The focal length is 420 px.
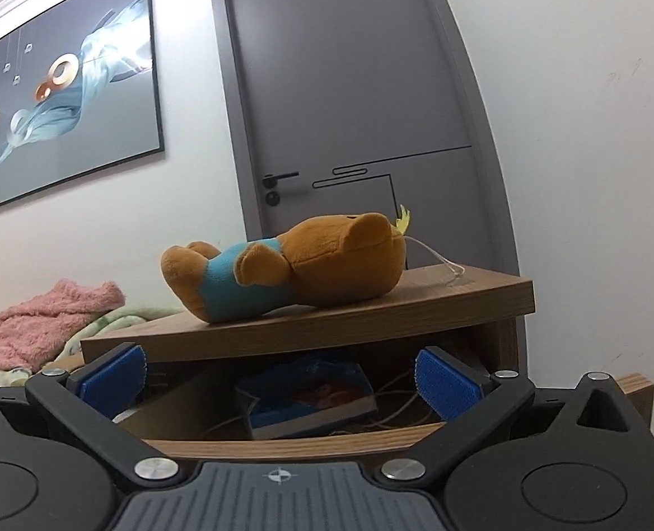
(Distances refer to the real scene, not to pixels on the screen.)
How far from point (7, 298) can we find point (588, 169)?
2.21m

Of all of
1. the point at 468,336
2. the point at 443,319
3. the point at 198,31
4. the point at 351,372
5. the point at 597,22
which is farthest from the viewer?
the point at 198,31

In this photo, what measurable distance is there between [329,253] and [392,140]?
1234 millimetres

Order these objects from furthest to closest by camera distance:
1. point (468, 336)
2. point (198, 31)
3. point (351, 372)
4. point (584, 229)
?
1. point (198, 31)
2. point (584, 229)
3. point (351, 372)
4. point (468, 336)

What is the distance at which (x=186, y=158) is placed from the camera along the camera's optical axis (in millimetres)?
1437

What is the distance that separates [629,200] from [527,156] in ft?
1.62

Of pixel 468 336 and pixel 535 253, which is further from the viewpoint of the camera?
pixel 535 253

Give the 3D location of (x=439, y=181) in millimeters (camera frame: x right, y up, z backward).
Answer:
(405, 293, -1431)

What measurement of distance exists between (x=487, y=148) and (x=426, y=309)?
1.25 m

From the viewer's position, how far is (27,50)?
1443 mm

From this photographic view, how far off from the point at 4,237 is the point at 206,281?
182.7cm

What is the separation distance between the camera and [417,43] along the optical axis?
55.47 inches

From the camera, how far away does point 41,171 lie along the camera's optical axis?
4.793ft

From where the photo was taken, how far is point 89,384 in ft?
0.30

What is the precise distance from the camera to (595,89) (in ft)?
2.14

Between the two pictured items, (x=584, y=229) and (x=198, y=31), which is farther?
(x=198, y=31)

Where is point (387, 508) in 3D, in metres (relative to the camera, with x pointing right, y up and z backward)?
(0.009, -0.034, -0.052)

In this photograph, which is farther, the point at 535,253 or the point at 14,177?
the point at 14,177

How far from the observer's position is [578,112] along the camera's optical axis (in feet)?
2.46

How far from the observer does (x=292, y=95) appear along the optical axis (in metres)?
1.45

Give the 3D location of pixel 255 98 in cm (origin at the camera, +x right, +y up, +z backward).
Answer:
(-25.8, 62.4, -145.7)

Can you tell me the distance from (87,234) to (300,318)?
4.950ft

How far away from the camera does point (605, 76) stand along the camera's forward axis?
1.988 ft
